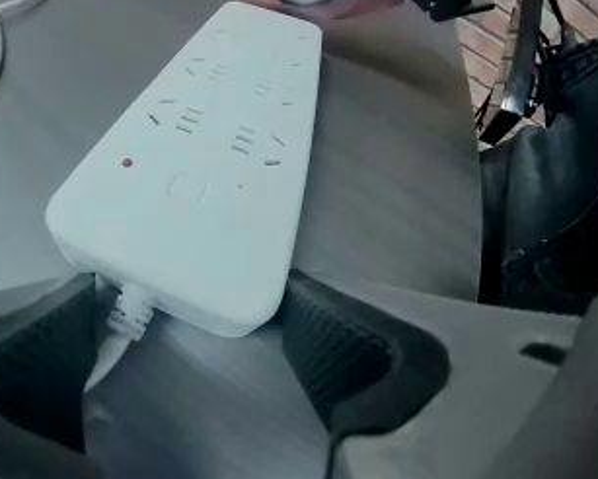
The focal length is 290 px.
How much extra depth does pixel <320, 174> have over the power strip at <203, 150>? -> 5.8 cm
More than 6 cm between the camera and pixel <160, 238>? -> Yes
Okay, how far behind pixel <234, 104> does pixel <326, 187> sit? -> 3.6 cm
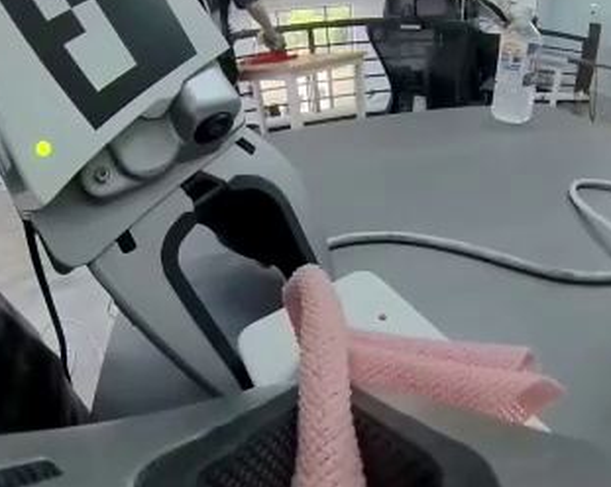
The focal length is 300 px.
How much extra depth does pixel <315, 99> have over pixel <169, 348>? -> 303.4 cm
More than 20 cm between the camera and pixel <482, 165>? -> Yes
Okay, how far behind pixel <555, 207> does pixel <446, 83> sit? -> 91.3 cm
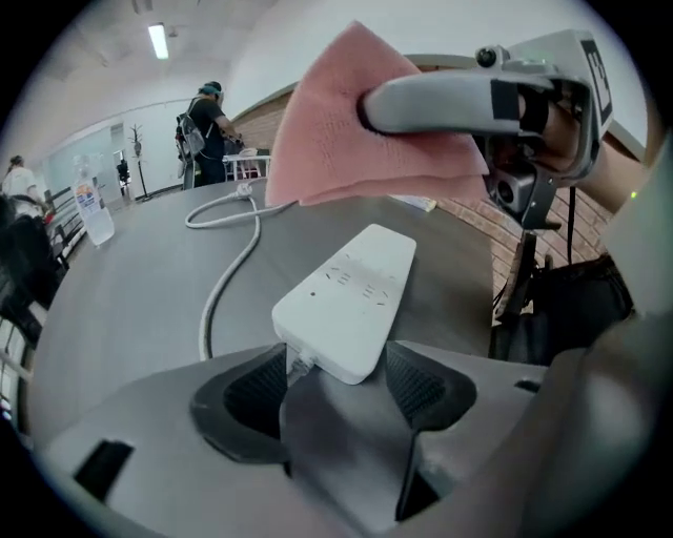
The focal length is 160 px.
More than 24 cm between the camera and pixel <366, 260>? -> No
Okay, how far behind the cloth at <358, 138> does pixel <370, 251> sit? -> 11.0 cm
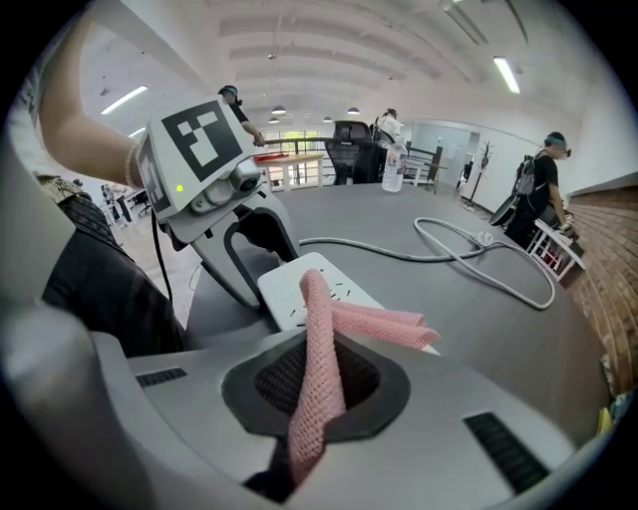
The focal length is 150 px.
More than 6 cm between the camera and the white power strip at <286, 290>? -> Yes
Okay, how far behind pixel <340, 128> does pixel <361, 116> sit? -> 268.1 cm
